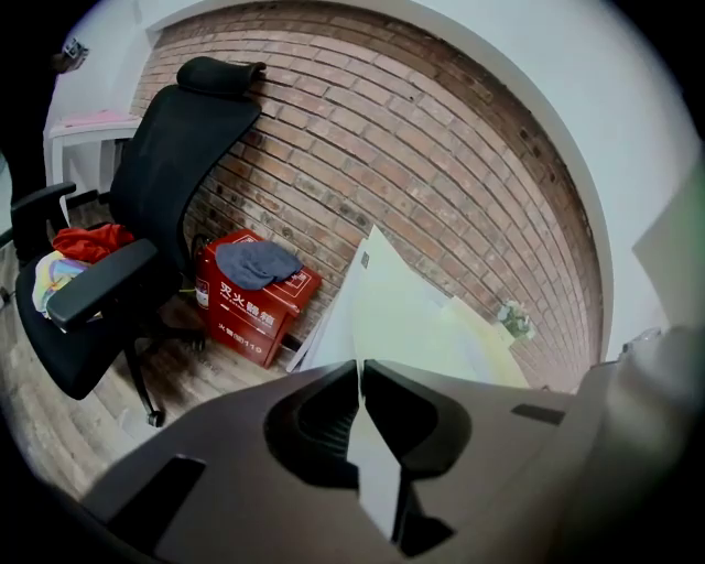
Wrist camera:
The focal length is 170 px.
Operator: How far from the camera would you say the point at (322, 224) is in cm? Round it.
Robot: 53 cm
Operator: The red box seen at (251, 304) is how far from the camera in cm? Round it.
Robot: 47 cm
Operator: is the point at (216, 331) behind the brick wall seen at (441, 188) depth-wise
Robot: Yes
Operator: How far does the point at (278, 227) lie from the point of view of this shot in cm? Round it.
Robot: 55 cm
